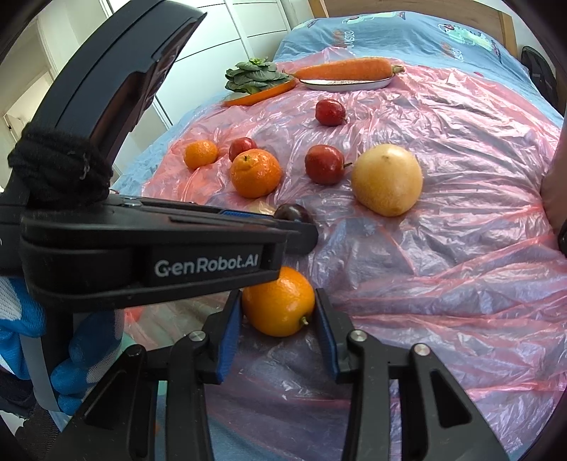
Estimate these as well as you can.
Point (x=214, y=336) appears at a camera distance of 0.080 m.
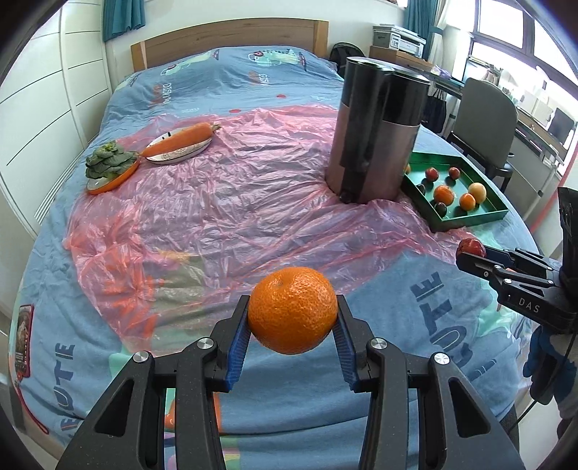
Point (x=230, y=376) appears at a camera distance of 0.065 m.
